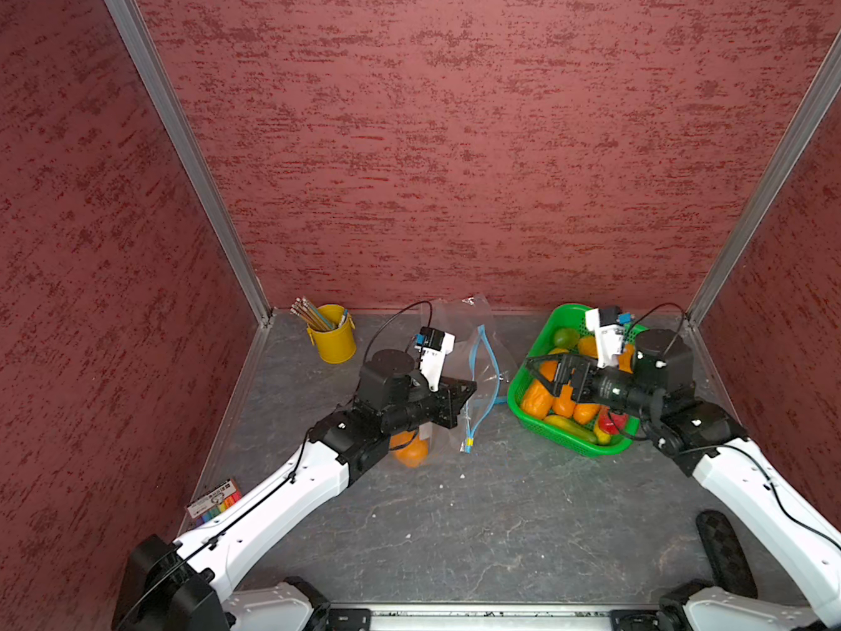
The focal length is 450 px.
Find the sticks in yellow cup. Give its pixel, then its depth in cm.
(301, 306), 99.8 cm
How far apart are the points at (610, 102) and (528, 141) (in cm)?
16.0
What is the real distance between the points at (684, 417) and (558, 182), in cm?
61.0
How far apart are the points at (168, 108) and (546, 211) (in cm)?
76.3
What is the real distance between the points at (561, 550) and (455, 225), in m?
0.72
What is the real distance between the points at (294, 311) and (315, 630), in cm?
62.1
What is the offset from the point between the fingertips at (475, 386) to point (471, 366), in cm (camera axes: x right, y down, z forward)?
-0.5, -3.3, 0.9
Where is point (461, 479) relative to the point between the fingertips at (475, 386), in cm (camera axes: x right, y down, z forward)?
-2.1, 20.3, 17.6
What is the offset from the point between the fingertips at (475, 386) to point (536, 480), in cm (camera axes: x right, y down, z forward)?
13.3, 20.6, 17.8
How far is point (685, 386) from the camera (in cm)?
56.1
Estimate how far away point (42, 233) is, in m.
0.60
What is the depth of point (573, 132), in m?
0.88
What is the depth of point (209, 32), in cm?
75.9
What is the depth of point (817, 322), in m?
0.85
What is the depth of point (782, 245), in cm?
94.6
